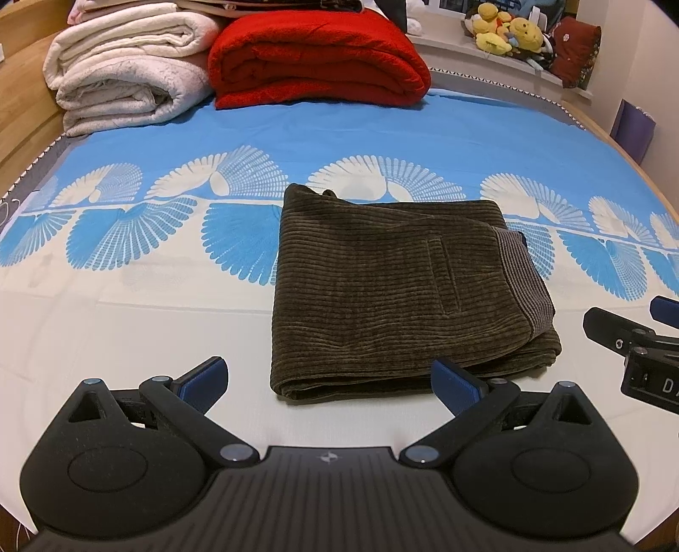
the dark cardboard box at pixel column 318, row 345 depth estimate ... dark cardboard box not visible
pixel column 66, row 275 distance from viewpoint ... 383 mm
striped waistband pixel ... column 522, row 280
point-to-point distance pixel column 293, row 98–the bed sheet at pixel column 127, row 322 ... 693 mm
